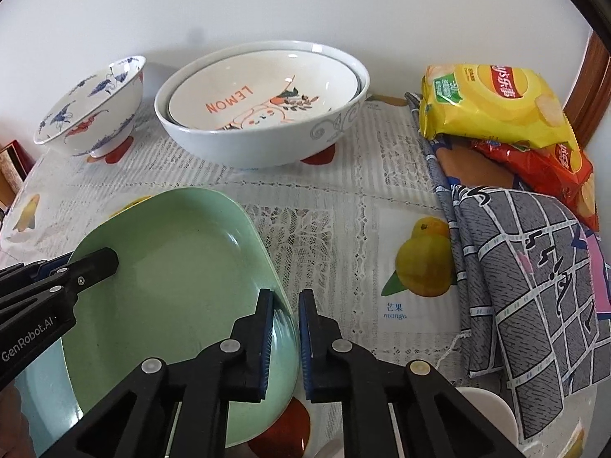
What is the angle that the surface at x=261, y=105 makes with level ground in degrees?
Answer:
1 degree
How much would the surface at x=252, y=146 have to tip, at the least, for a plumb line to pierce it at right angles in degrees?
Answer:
73 degrees
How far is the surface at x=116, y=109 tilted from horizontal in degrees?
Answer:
67 degrees
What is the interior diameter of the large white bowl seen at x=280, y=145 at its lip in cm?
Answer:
18.9 centimeters
